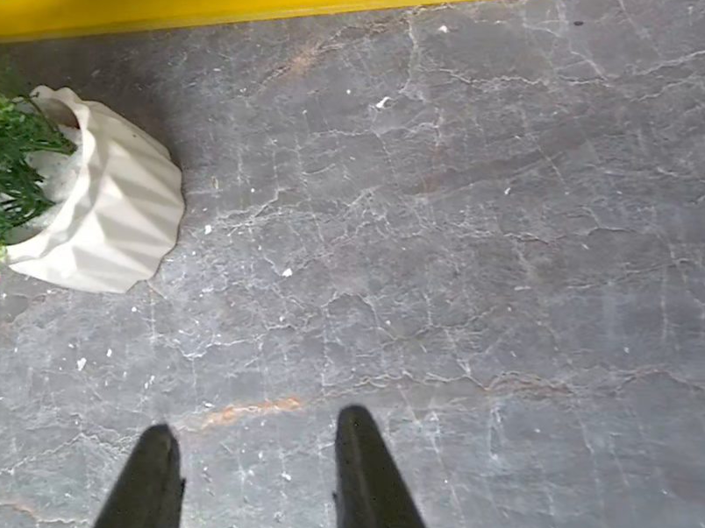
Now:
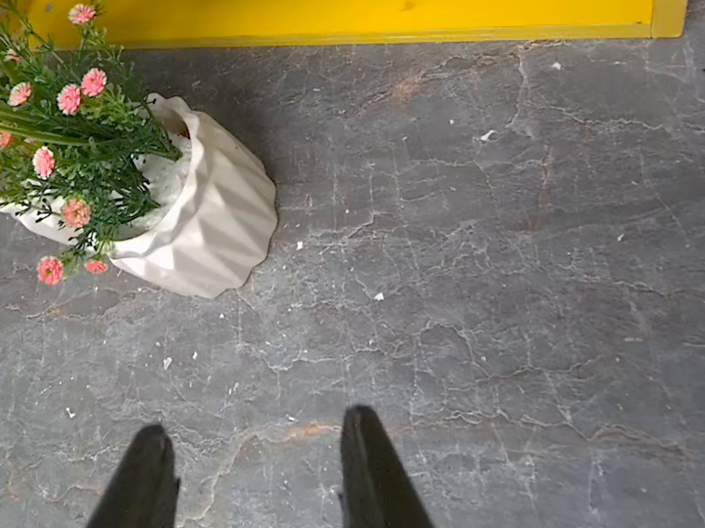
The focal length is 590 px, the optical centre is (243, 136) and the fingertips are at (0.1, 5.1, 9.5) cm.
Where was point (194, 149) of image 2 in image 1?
[86, 141]
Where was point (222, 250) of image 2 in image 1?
[126, 243]
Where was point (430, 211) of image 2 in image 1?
[332, 182]
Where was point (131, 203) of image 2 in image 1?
[23, 204]
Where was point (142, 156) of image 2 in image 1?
[31, 153]
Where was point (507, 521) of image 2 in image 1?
[416, 477]
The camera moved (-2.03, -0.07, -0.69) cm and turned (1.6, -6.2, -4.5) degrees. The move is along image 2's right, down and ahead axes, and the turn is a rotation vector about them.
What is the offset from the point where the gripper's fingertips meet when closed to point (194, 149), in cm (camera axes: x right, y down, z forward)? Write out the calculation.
Same point in image 1: (86, 141)
Lens distortion: small
Corrected for the turn = (86, 141) rotated by (-1.6, 6.2, 4.5) degrees = (152, 148)
Disparity in x = 152 - 194 = -42 px
Pixels from centre = 152 - 243 = -91 px
Depth = (focal length * move right - pixels from centre * move ahead) / disparity = (590 * (-2.03) - (-91) * (-0.69)) / (-42) = (-1197.7 - 62.79) / (-42) = -1260.49 / (-42) = 30.0 cm
Right of the camera = (x - centre x) * depth / focal length = (194 - 243) * 30.0 / 590 = -2.5 cm
Down from the camera = (y - centre y) * depth / focal length = (149 - 136) * 30.0 / 590 = 0.7 cm
From the fingertips = (right, down, depth) - fingertips = (-2.5, 0.7, 30.0) - (0.1, 5.1, 9.5) = (-2.6, -4.4, 20.5) cm
If I closed now, would that point be between the fingertips? no
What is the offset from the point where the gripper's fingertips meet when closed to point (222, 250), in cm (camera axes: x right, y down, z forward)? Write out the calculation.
Same point in image 1: (126, 243)
Lens distortion: small
Corrected for the turn = (126, 243) rotated by (-1.6, 6.2, 4.5) degrees = (182, 251)
Disparity in x = 182 - 222 = -40 px
Pixels from centre = 182 - 243 = -61 px
Depth = (focal length * move right - pixels from centre * move ahead) / disparity = (590 * (-2.03) - (-61) * (-0.69)) / (-40) = (-1197.7 - 42.09) / (-40) = -1239.79 / (-40) = 31.0 cm
Right of the camera ≈ -1.1 cm
Down from the camera ≈ 5.6 cm
From the fingertips = (right, down, depth) - fingertips = (-1.1, 5.6, 31.0) - (0.1, 5.1, 9.5) = (-1.2, 0.5, 21.5) cm
If I closed now, would that point be between the fingertips? no
